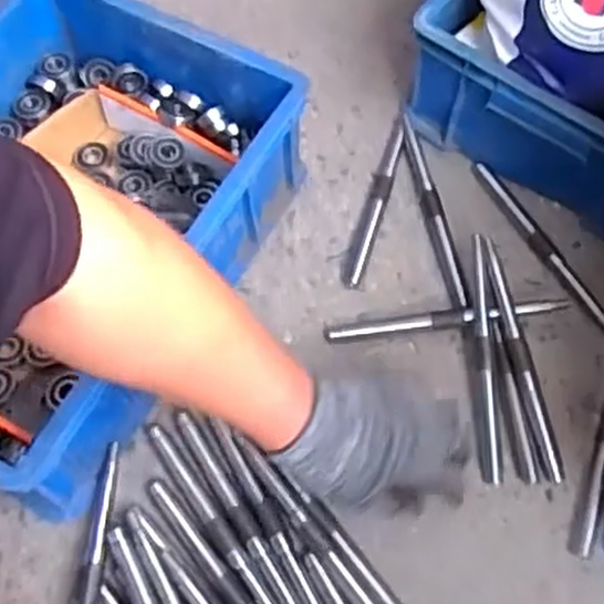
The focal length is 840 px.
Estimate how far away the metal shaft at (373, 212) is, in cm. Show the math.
Edge pixels: (403, 116), (346, 288)
Actual size ≈ 18.0 cm
Size in the image = √((403 - 346)² + (288 - 116)²) = 181 px
Distance from the camera = focal length · actual size / size in the image = 840 · 18.0 / 181 = 83.5 cm
